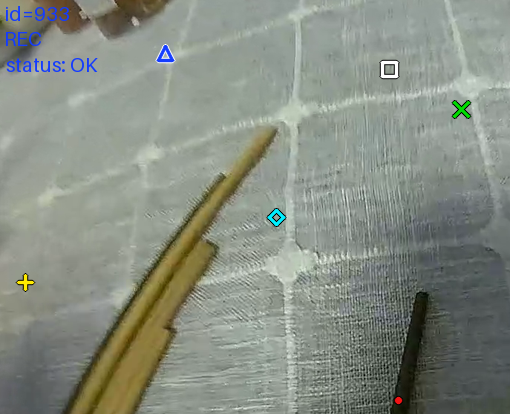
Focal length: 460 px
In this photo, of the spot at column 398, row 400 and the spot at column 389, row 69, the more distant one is the spot at column 389, row 69.
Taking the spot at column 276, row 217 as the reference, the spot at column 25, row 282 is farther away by 5.1 centimetres.
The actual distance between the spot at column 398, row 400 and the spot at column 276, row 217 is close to 7.8 centimetres.
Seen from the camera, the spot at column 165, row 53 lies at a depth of 26.0 centimetres.
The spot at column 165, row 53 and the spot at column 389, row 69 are 13.7 centimetres apart.
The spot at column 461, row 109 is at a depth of 16.0 centimetres.
